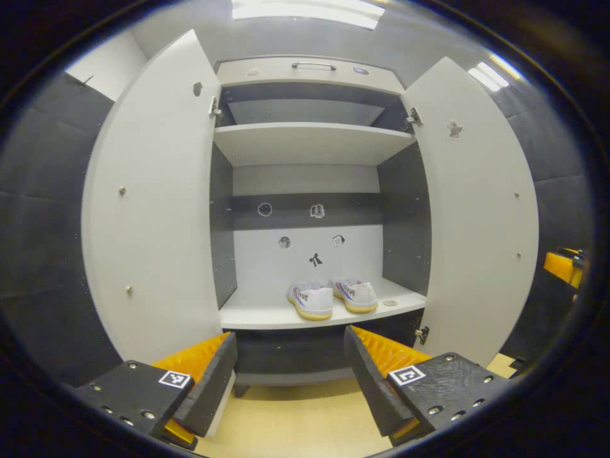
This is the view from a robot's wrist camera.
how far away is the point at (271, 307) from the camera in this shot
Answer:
0.51 m
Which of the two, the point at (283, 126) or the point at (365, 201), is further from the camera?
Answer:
the point at (365, 201)
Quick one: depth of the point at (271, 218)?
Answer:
0.68 m
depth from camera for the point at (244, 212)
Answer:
0.66 m
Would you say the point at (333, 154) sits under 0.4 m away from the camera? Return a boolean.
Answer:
false
